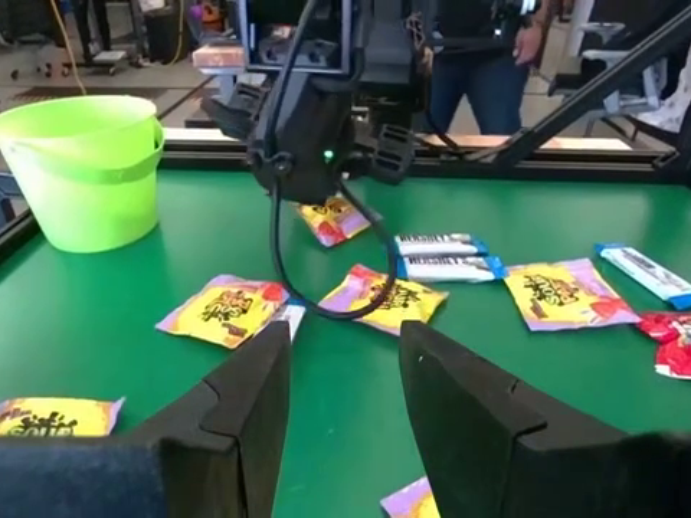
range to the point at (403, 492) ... 0.237 meters
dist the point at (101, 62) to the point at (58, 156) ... 5.333 meters
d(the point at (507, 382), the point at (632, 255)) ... 0.420 meters
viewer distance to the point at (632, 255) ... 0.429 meters
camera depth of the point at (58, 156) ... 0.356 meters
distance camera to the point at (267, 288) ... 0.365 meters
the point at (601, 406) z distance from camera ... 0.293 meters
